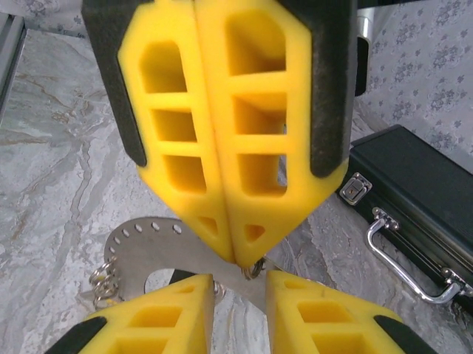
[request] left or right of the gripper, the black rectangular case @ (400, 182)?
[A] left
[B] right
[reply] B
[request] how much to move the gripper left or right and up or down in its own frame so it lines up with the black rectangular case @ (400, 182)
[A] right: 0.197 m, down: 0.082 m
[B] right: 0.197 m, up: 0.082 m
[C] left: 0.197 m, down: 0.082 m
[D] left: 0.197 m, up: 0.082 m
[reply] A
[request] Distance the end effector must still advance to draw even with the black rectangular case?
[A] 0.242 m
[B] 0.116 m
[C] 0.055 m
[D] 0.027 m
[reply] A
